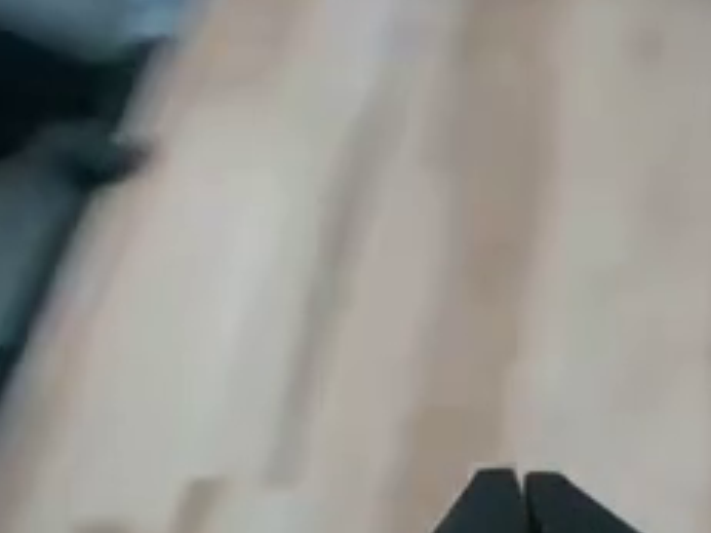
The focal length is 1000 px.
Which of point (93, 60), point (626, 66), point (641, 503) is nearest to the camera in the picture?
point (641, 503)

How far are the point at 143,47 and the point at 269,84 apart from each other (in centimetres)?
8.7

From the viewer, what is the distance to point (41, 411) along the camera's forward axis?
47.4 centimetres

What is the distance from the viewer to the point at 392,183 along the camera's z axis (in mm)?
521

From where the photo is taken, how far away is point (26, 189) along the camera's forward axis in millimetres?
570

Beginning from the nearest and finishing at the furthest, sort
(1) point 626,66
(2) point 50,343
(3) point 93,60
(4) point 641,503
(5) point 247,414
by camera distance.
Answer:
(4) point 641,503
(5) point 247,414
(2) point 50,343
(1) point 626,66
(3) point 93,60

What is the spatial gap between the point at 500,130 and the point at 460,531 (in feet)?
1.505

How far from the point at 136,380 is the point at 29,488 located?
2.65 inches

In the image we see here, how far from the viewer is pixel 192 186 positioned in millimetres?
542

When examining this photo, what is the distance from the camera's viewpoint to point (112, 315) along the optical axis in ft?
1.642

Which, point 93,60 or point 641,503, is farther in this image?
point 93,60

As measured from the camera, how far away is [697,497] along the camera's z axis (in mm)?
398

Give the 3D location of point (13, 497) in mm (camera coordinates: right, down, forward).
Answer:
(-152, 104, 450)

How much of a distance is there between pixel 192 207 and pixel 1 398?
135mm

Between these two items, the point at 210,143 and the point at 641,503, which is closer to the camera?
the point at 641,503

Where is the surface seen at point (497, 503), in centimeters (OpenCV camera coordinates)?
(1.4, 2.3, 9.5)

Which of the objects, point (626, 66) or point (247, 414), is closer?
point (247, 414)

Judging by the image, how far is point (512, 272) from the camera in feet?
1.565

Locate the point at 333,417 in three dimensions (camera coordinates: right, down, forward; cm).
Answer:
(-0.9, 6.8, 44.7)

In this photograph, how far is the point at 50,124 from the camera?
0.584 meters

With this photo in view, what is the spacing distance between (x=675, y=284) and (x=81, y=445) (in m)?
0.283

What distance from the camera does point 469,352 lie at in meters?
0.454

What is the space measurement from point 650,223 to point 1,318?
32.4 cm
